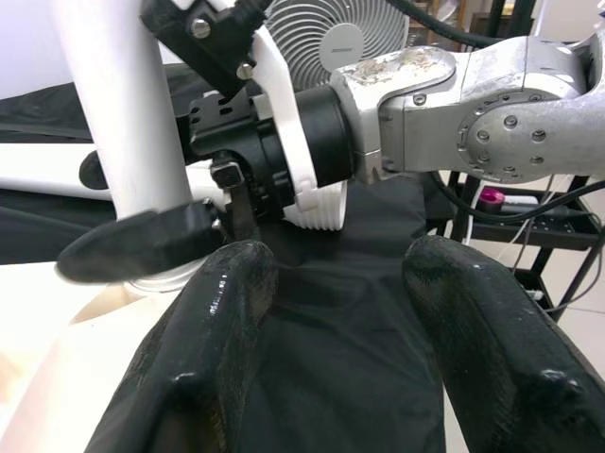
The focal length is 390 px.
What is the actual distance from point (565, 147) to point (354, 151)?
0.089m

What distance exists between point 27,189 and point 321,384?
0.301 m

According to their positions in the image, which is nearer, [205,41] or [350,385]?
[205,41]

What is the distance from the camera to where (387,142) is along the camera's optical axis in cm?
18.1

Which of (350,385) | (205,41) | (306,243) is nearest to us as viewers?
(205,41)

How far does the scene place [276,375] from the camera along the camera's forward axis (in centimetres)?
19.4

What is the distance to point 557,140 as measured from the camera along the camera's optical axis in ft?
0.530

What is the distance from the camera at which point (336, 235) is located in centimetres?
29.0

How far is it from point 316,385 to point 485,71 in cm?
16.6

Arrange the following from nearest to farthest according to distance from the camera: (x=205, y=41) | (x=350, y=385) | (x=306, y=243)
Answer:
(x=205, y=41) → (x=350, y=385) → (x=306, y=243)

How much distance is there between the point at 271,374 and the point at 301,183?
0.098 metres

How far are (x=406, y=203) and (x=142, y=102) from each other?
0.734ft

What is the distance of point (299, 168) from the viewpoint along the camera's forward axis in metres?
0.171

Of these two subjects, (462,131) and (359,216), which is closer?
(462,131)

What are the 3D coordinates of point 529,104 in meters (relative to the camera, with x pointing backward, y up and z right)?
(-0.159, 0.050, 0.092)

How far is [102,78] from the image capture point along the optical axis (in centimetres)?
16.5

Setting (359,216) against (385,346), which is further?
(359,216)

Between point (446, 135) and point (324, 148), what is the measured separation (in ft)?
0.182

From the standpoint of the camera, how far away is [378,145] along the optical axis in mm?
178

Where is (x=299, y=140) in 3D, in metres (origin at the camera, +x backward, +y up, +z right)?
(-0.168, 0.037, -0.003)

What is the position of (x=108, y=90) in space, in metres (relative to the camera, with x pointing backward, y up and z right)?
(-0.167, 0.059, -0.086)

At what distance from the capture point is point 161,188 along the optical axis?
0.591ft

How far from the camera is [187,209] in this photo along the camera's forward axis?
16.4cm
